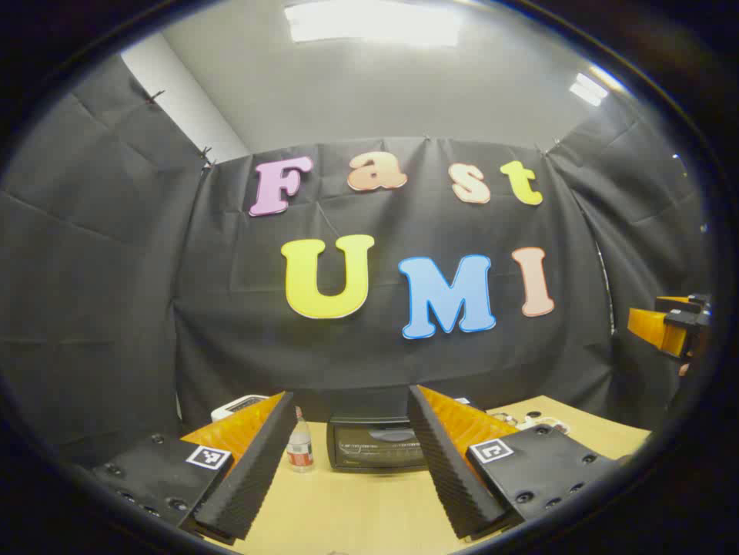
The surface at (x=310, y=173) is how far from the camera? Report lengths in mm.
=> 1084 millimeters
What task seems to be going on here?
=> The open gripper seems to be facing a dark boxy appliance on the table, perhaps about to interact with it.
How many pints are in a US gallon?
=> There are 8 pints in a US gallon.
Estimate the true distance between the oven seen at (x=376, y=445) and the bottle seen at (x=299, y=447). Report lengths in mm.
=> 176 millimeters
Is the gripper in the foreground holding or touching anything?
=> No, its jaws are open and don't appear to be holding anything.
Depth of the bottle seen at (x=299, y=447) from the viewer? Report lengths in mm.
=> 423 millimeters
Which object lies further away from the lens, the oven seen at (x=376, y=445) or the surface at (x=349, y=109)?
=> The surface at (x=349, y=109)
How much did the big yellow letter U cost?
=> Can't tell from the photo.
